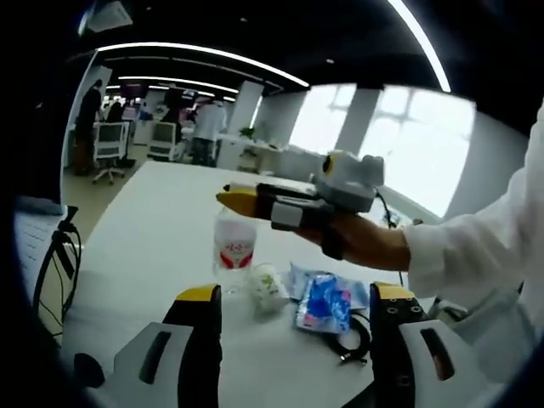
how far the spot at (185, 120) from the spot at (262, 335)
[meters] approx. 3.675 m
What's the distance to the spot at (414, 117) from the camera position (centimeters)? approx. 208.3 cm
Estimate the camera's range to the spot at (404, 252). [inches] approx. 8.1 in
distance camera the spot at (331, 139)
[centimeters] approx. 349.7 cm
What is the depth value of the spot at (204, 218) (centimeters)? approx. 52.0 cm
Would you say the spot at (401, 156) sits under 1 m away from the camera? no
